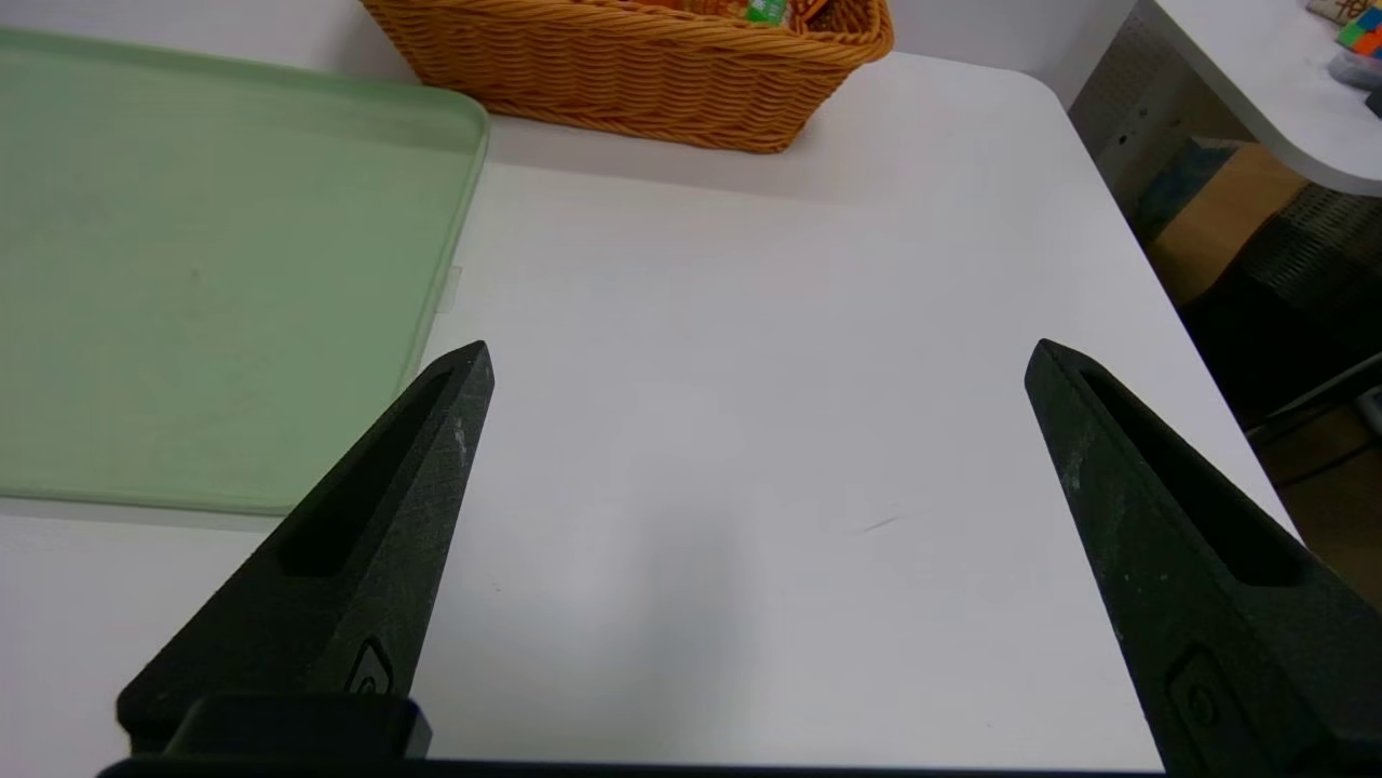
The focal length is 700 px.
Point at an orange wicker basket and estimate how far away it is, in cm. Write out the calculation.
Pixel: (650, 71)
Edges: (418, 76), (847, 76)
Size in pixels = 847 - 418 = 429 px
True size ≈ 23.9 cm
Depth = focal length · true size / size in pixels = 700 · 23.9 / 429 = 39.0 cm
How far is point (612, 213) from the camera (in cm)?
37.6
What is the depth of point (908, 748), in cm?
23.8
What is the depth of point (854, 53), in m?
0.346
